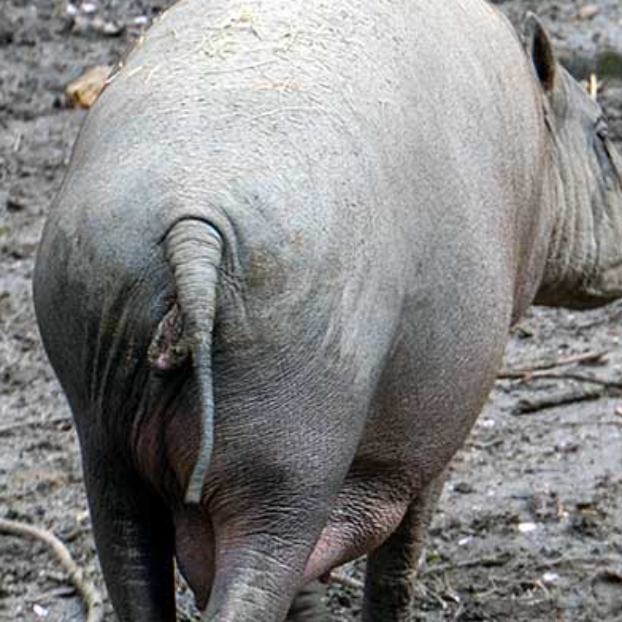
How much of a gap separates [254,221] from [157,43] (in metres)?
1.29

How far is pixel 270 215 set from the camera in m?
8.29

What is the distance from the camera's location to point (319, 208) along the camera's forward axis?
27.7ft

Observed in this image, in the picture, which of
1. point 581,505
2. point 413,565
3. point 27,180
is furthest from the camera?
point 27,180

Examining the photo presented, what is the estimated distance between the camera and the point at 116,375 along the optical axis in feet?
27.9

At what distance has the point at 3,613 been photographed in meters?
12.8

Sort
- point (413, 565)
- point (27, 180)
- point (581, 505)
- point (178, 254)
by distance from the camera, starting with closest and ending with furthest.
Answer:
point (178, 254), point (413, 565), point (581, 505), point (27, 180)

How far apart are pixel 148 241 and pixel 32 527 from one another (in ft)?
17.6

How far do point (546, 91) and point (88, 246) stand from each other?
3.51 metres

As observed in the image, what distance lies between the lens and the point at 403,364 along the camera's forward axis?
921 cm

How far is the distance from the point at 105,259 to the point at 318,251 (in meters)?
0.42

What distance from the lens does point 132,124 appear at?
28.7ft

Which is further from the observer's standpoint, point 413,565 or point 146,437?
point 413,565

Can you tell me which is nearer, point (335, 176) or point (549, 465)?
point (335, 176)

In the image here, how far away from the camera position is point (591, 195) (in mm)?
12387

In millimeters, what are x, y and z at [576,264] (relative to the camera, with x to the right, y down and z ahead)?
(784, -138, 12374)

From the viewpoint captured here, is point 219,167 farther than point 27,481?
No

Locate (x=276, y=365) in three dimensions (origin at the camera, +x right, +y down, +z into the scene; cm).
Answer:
(-7, 11, 827)

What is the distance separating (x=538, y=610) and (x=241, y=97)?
385 cm

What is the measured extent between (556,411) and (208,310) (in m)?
6.75

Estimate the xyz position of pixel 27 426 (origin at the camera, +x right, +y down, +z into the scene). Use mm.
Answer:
(-1009, 410, 14901)

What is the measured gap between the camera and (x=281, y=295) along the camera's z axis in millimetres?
8245

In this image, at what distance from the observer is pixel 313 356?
8.35 meters
